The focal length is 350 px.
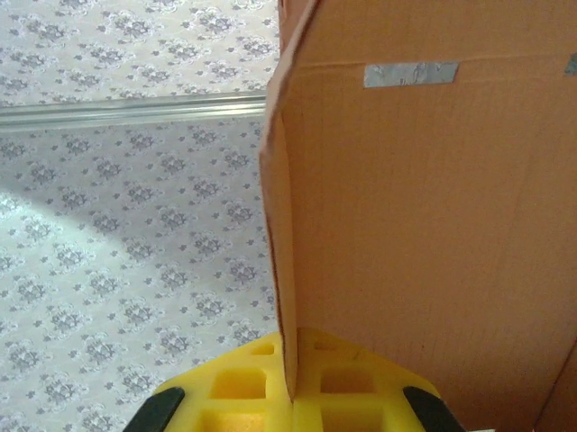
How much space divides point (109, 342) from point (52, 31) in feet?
1.71

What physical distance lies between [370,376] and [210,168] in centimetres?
68.7

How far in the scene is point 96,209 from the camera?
688mm

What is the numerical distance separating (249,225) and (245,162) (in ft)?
0.44

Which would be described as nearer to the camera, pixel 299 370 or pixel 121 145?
pixel 299 370

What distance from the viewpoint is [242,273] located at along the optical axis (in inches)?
26.12

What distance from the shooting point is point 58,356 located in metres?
0.61

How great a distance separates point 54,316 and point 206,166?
392 mm

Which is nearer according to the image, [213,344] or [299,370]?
[299,370]

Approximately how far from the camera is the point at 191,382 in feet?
0.22

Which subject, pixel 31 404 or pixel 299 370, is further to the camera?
pixel 31 404

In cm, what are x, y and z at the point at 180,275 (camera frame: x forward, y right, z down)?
(65.8, -20.4, 11.1)

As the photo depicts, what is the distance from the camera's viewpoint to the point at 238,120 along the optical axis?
2.470ft

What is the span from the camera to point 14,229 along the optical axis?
2.204ft

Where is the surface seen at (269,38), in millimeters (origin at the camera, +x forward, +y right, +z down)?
(600, -35, -306)

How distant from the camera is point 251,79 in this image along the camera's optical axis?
0.70 m

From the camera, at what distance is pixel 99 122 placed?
734 mm
